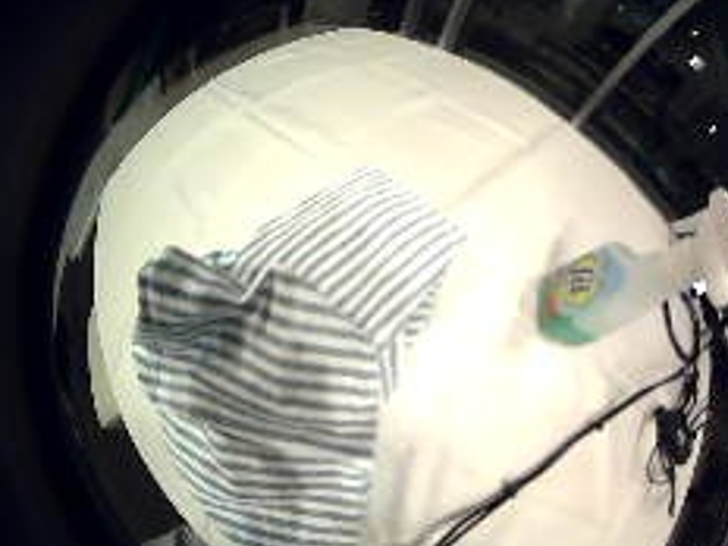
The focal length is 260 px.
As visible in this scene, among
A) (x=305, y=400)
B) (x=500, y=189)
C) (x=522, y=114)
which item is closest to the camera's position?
(x=305, y=400)

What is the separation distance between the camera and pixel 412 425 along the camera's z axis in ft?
0.606

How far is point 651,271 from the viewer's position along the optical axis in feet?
0.311

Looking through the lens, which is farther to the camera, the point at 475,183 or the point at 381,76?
the point at 381,76

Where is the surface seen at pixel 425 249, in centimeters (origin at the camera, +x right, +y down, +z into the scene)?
(4.6, -1.8, 19.5)

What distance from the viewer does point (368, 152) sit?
0.306 m

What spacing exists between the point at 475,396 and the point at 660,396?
30.4 centimetres

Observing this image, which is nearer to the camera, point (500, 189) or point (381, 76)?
point (500, 189)

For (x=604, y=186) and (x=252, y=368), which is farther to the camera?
(x=604, y=186)

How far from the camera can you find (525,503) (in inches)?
5.37

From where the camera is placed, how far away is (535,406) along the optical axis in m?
0.177

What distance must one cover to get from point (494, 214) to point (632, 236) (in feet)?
0.873

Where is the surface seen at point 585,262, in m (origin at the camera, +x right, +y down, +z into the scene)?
(0.186, -0.014, 0.163)

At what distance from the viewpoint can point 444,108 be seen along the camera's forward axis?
0.357 meters

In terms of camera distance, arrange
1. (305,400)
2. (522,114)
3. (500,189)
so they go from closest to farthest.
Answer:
(305,400) → (500,189) → (522,114)

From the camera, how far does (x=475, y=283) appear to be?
23.5 centimetres

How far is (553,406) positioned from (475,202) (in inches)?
9.51

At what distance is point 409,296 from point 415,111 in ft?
1.047

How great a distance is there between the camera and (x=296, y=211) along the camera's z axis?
225 millimetres

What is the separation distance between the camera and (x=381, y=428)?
0.182 metres

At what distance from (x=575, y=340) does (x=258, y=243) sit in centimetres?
30.4

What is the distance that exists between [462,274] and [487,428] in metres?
0.149

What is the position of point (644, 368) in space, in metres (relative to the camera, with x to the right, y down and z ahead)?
(0.345, 0.122, 0.167)
